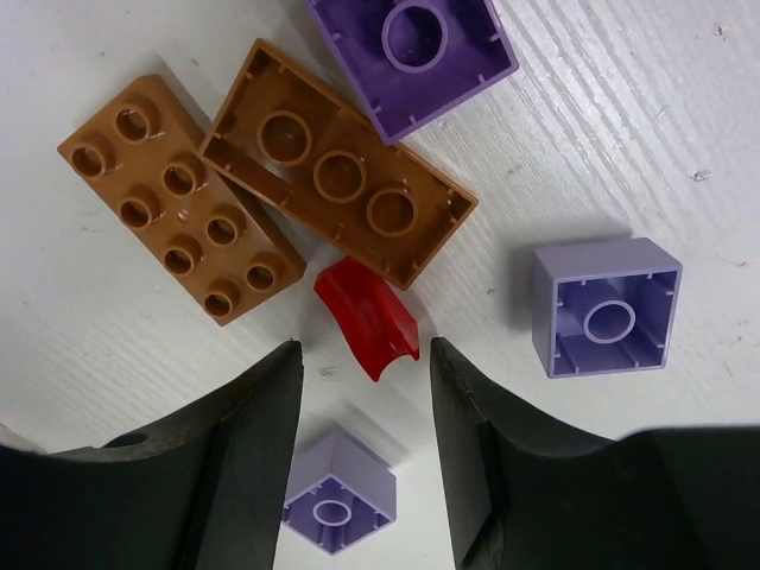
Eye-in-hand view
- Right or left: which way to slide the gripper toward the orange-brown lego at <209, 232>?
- Left.
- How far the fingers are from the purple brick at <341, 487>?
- 49 mm.
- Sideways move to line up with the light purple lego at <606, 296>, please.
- Right: 63 mm.
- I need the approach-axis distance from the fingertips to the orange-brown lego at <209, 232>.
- 9 mm.
